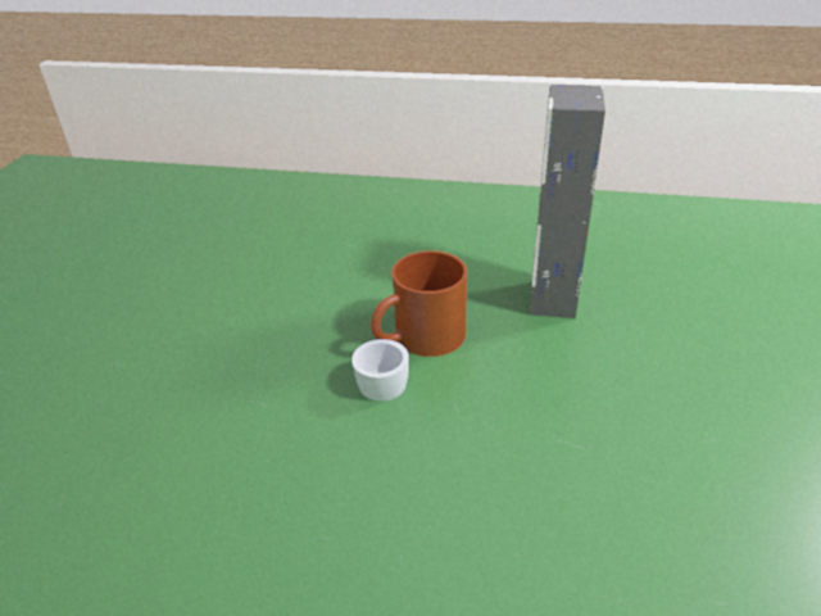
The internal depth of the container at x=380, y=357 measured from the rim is 0.03 meters.
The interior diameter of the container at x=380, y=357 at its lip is 0.05 meters.
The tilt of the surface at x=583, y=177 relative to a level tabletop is 90 deg.
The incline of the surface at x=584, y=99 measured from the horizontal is 0 deg.
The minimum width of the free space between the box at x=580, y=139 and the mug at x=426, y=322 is 0.08 meters.
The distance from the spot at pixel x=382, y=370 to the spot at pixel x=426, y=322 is 0.07 meters.
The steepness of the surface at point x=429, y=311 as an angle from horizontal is 90 deg.
